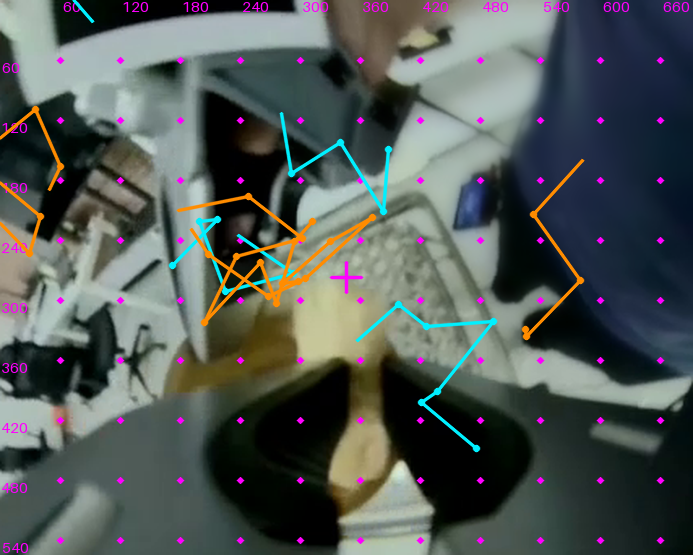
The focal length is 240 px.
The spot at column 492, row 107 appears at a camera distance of 1006 mm.
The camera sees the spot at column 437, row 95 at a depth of 1089 mm.
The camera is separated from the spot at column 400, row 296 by 453 mm.
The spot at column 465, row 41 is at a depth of 613 mm.
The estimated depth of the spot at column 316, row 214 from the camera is 1279 mm.
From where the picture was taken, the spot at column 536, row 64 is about 891 mm away.
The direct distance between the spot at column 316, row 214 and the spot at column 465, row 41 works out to 1070 mm.
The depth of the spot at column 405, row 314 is 441 mm.
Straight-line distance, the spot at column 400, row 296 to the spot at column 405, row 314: 35 mm.
